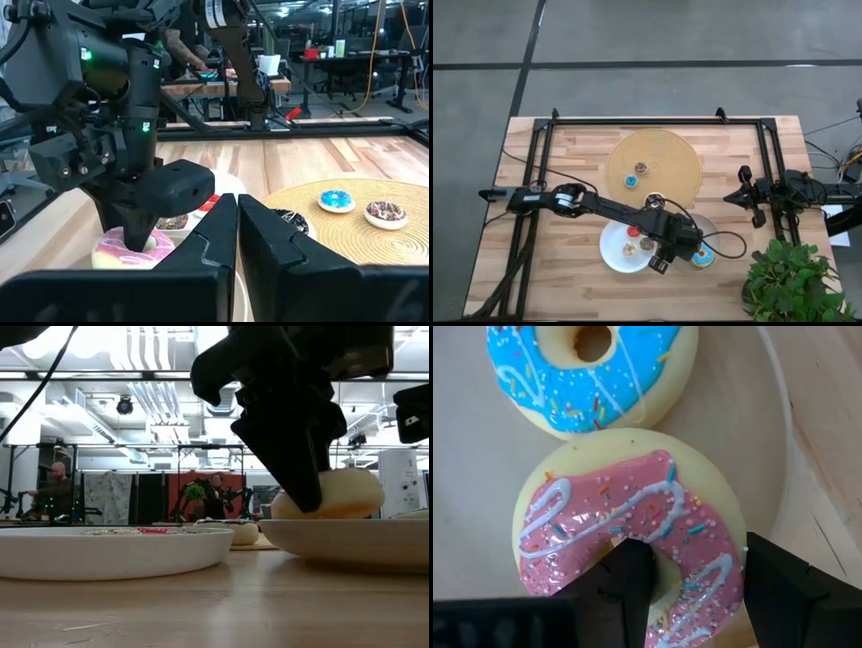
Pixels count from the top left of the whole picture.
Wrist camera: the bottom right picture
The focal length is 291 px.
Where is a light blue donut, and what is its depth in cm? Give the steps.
Location: (593, 371)
Edges: (498, 383), (685, 383)
Size in pixels = 685 - 498 = 187 px
Real size ≈ 7.2 cm
Depth = focal length · real size / size in pixels = 291 · 7.2 / 187 = 11.2 cm
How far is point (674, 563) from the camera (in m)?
0.085
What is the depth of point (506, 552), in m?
0.144
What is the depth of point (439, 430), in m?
0.138
